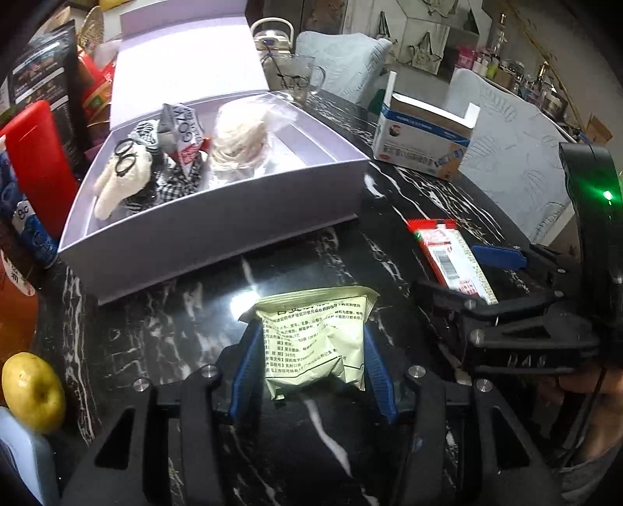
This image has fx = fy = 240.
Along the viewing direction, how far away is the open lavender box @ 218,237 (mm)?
around 144 millimeters
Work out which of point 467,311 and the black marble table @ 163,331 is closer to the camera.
point 467,311
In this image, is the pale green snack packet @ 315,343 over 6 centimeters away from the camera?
yes
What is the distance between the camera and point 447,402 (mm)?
around 62 millimeters
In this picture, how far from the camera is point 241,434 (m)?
around 0.096 meters
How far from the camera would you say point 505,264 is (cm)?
around 15.4 centimeters
